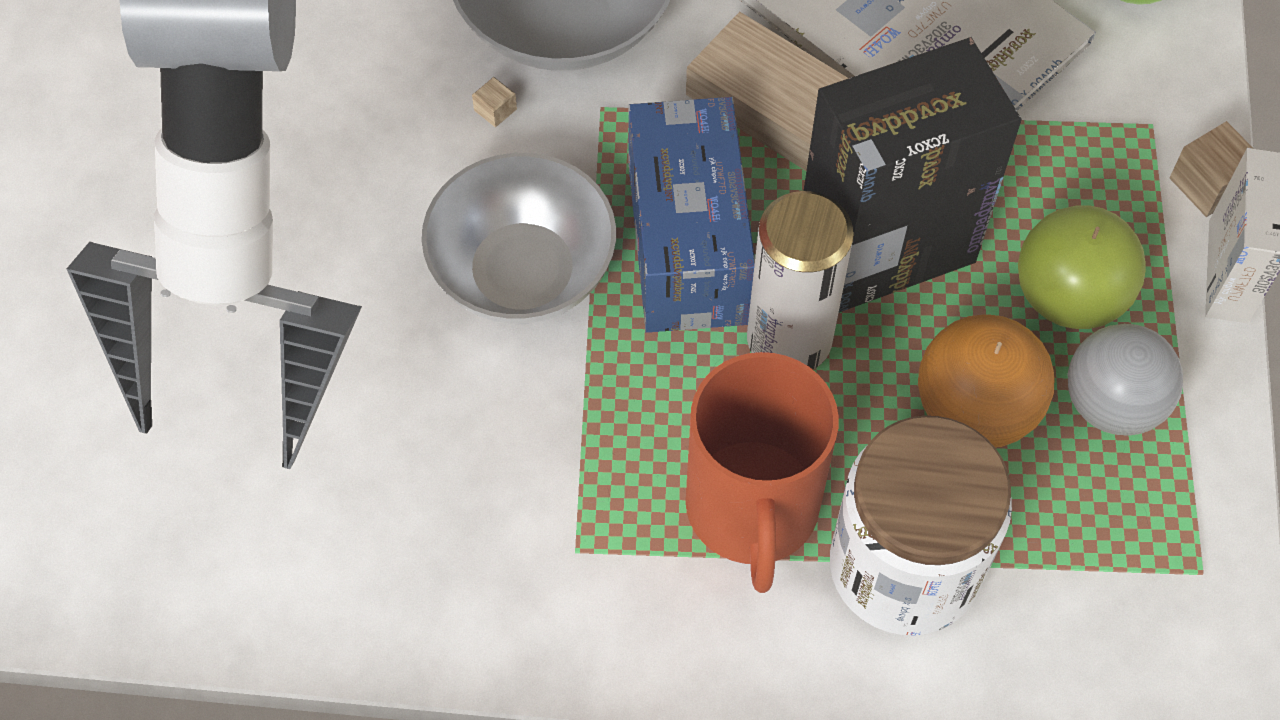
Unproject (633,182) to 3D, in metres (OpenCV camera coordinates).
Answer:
(-0.004, -0.112, 1.153)

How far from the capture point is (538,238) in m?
1.174

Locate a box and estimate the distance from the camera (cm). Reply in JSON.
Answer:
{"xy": [913, 165], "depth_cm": 102.6}

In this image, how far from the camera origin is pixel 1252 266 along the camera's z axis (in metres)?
1.096

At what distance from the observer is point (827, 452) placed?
983mm

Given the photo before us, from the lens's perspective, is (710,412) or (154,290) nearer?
(710,412)

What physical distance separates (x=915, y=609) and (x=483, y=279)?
34.7 cm

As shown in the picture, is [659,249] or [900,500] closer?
[900,500]

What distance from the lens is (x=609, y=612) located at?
3.491 feet

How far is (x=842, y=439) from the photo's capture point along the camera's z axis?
1113 millimetres

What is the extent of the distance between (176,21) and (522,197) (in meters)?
0.400

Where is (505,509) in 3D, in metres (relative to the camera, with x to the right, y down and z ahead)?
(-0.080, 0.089, 1.094)

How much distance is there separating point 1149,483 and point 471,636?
0.413m

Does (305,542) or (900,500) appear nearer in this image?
(900,500)

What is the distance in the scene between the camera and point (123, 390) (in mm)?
965

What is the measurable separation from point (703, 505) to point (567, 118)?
319mm

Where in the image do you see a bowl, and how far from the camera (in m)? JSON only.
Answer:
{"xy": [519, 237], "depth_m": 1.174}

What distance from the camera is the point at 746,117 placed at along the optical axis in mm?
1202

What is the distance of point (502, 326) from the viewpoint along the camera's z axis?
1.152 m
